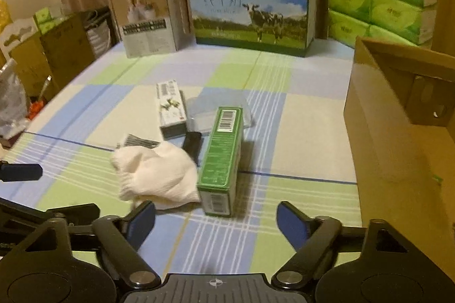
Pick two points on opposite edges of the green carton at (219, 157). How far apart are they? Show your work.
Physical size ≈ 12.5 cm
Endpoints: (212, 215), (227, 106)
Size in the image = √((227 - 212)² + (215 - 106)²) = 110 px
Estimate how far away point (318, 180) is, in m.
0.274
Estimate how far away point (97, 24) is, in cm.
126.1
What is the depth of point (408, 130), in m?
0.135
